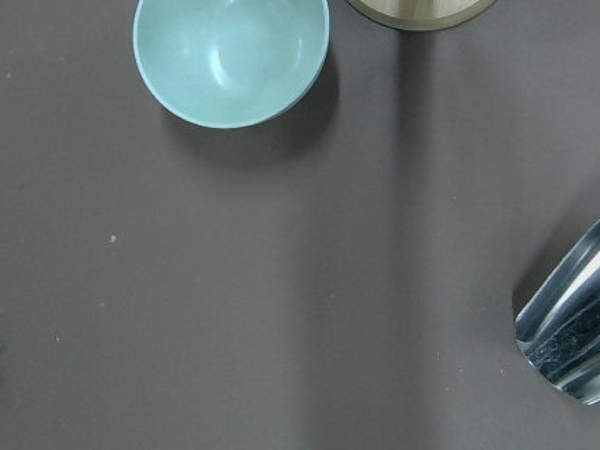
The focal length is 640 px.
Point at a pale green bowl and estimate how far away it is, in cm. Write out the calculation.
Pixel: (233, 11)
Edges: (134, 29), (328, 29)
Apparent size = 328 - 134 = 194 px
Physical size ≈ 13.2 cm
Depth = focal length · physical size / apparent size = 640 · 13.2 / 194 = 43.5 cm
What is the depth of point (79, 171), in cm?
48.4
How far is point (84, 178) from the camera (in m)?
0.482
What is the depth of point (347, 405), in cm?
44.0
